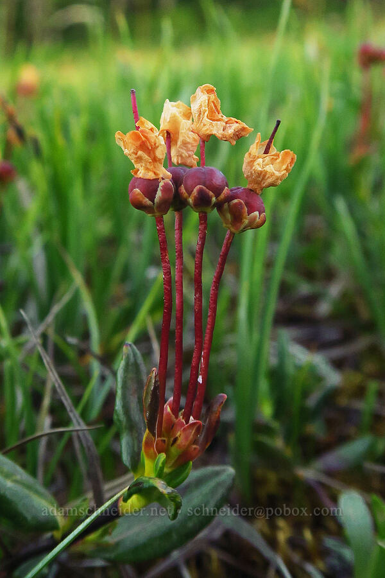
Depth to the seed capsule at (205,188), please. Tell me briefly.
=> The depth of the seed capsule at (205,188) is 79 mm.
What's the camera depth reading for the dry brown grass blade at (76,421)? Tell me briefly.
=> In camera coordinates, the dry brown grass blade at (76,421) has a depth of 98 mm.
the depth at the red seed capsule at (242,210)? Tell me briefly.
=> The red seed capsule at (242,210) is at a depth of 81 mm.
